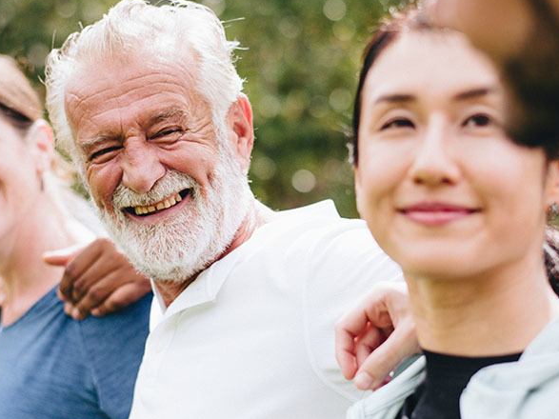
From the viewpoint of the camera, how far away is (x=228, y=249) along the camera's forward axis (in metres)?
2.54

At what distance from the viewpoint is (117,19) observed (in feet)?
8.54

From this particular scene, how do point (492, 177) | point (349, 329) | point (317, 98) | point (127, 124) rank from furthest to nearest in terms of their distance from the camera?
1. point (317, 98)
2. point (127, 124)
3. point (349, 329)
4. point (492, 177)

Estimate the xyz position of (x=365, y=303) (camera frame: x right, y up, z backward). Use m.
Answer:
(0.16, -0.17, -2.05)

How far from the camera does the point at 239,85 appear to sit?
2.65m

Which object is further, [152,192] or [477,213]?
[152,192]

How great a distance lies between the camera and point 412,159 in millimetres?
1651

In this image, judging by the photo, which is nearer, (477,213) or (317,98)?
(477,213)

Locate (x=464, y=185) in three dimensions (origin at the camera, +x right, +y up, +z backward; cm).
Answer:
(26, 3, -160)

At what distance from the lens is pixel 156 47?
2.53 meters

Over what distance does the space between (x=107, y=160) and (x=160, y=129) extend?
16cm

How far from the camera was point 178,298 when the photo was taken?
247cm

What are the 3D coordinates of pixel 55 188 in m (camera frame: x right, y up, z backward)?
(-0.69, 0.07, -3.49)

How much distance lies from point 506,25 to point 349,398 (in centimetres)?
124

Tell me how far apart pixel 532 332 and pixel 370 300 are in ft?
1.40

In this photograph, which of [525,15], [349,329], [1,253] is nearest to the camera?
[525,15]

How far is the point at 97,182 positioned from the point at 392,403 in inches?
41.7

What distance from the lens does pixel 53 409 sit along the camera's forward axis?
2.69 metres

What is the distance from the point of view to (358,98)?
1.87 m

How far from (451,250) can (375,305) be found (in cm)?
44

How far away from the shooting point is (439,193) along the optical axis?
1612mm

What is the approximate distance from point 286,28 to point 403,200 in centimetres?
709

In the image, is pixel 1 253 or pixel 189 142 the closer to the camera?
pixel 189 142
